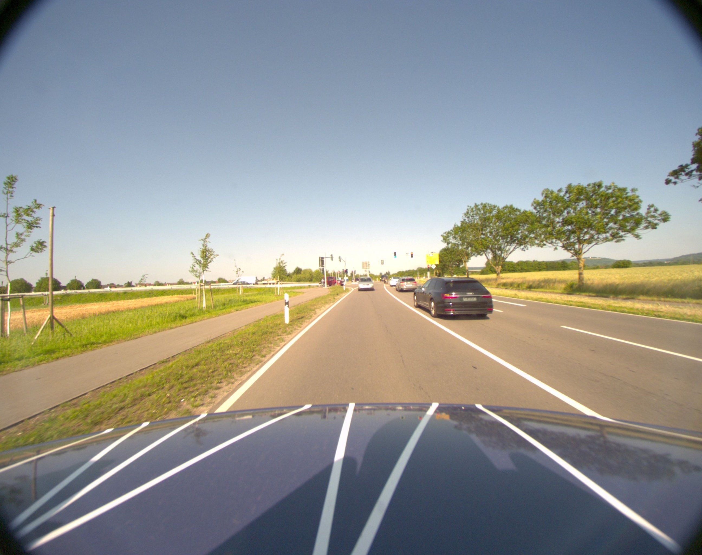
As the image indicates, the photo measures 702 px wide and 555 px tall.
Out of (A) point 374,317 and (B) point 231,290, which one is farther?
(B) point 231,290

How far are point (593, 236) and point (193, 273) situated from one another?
125 feet

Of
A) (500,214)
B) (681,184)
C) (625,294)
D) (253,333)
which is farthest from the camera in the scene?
(500,214)

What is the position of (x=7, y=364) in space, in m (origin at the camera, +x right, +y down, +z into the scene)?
(-8.63, 2.11, 6.18)

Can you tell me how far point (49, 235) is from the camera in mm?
8243

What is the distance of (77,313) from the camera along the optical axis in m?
16.9

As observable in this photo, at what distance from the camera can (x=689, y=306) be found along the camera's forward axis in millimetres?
12090

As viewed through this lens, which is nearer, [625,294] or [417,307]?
[417,307]

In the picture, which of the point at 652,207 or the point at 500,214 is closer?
the point at 652,207

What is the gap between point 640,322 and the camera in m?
8.02

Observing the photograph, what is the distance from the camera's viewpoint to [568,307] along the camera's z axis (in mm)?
11739

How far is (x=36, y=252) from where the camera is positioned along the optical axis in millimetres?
10605

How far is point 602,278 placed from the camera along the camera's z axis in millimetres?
24788

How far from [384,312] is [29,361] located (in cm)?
1103

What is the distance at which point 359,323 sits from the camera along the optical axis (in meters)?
8.88

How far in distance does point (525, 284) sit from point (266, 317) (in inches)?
1172

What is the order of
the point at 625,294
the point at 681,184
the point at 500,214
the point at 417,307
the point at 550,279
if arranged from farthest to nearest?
the point at 500,214 → the point at 550,279 → the point at 625,294 → the point at 681,184 → the point at 417,307

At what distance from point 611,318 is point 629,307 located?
425 centimetres

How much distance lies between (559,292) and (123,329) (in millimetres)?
29696

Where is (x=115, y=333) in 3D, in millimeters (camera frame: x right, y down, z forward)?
(-8715, 1958, 9055)

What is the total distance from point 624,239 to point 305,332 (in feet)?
94.4

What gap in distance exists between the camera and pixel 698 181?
11.5 meters

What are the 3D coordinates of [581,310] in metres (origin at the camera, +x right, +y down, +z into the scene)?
(10.05, 1.32, 10.82)
